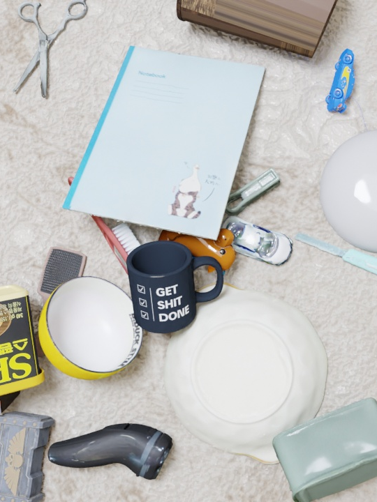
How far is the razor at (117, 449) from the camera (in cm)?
72.5
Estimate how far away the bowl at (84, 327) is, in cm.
73.0
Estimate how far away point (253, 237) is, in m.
0.74
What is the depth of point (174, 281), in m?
0.68
